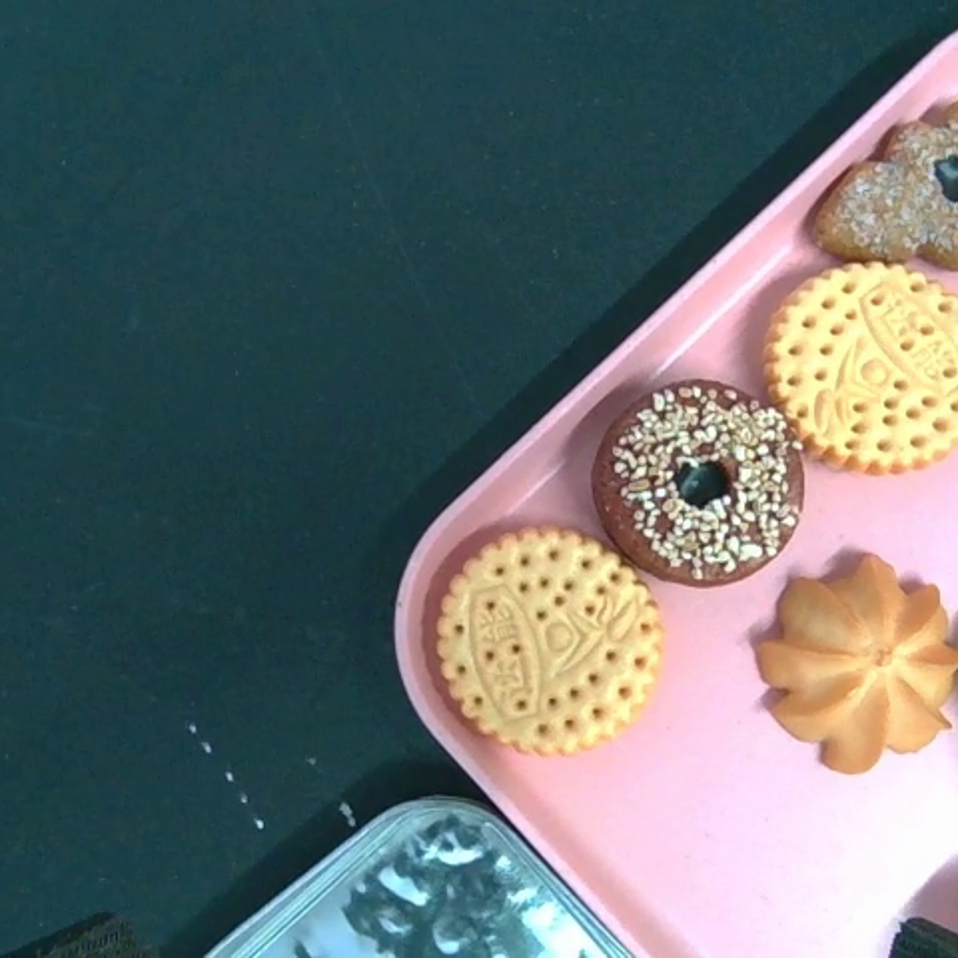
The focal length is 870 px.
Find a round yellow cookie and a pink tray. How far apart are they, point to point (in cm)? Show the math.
Round yellow cookie: at (877, 368), depth ~ 18.6 cm
Pink tray: at (737, 853), depth ~ 18.6 cm
Gap across the image ~ 10.8 cm
Depth gap = 18.6 - 18.6 = 0.0 cm
Total distance = sqrt(gap across the image**2 + depth gap**2) = sqrt(10.8**2 + 0.0**2) = 10.8 cm
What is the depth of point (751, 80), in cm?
21.0
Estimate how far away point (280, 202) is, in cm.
21.5
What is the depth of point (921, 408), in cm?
18.4
